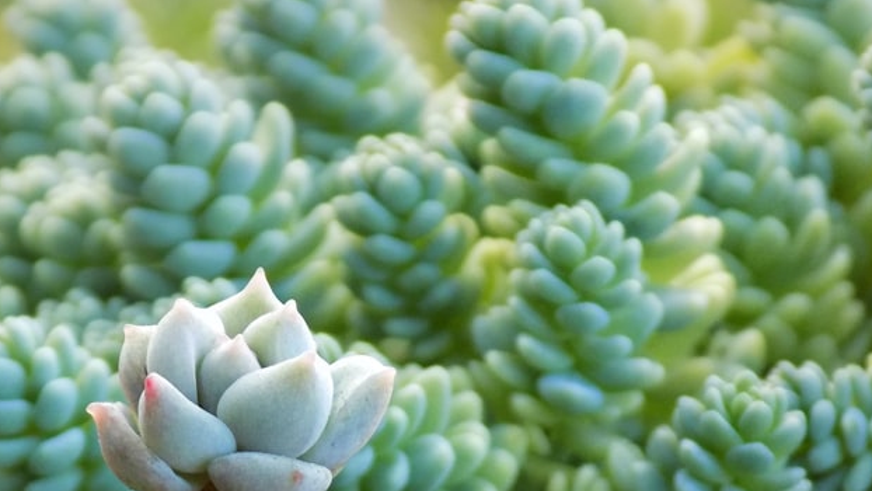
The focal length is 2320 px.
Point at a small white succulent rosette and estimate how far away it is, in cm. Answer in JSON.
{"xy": [236, 410], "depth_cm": 9.4}
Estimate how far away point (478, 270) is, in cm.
13.3
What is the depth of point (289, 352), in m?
0.10
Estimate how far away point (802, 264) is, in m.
0.13
